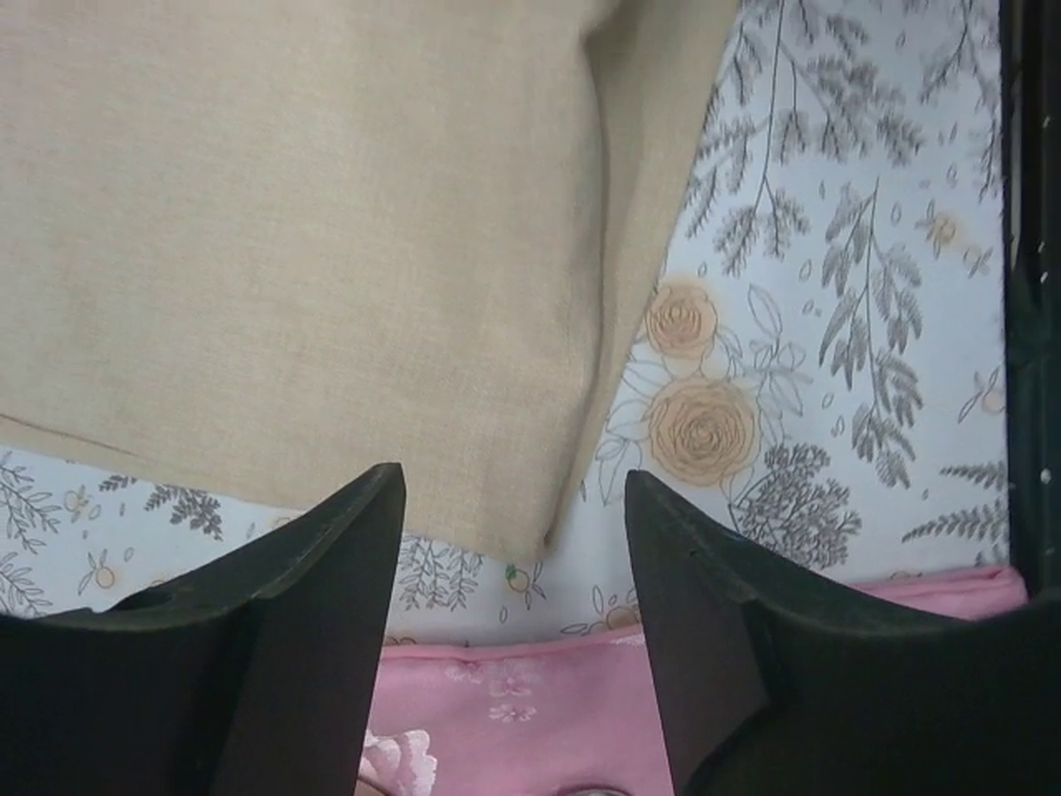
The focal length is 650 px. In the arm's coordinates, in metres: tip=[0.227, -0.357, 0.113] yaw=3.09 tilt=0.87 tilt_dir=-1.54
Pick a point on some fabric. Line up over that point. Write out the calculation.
Fabric: at (329, 239)
Where the gripper would land: (537, 449)
Error right in the image ≈ -0.080 m
Error up in the image ≈ 0.079 m
Image right, in the arm's axes = (cos(yaw), sin(yaw)) = (cos(3.09), sin(3.09)) = (-0.999, 0.052)
Image up, in the arm's axes = (-sin(yaw), cos(yaw)) = (-0.052, -0.999)
Move = error right × image right + error up × image up = -0.080 × (-0.999, 0.052) + 0.079 × (-0.052, -0.999) = (0.076, -0.083) m
Goal = tip + move = (0.227, -0.357) + (0.076, -0.083) = (0.303, -0.440) m
Distance to move = √(0.076² + (-0.083)²) = 0.113 m
Already lined up (within 0.02 m)? 0.113 ≥ 0.02, so no
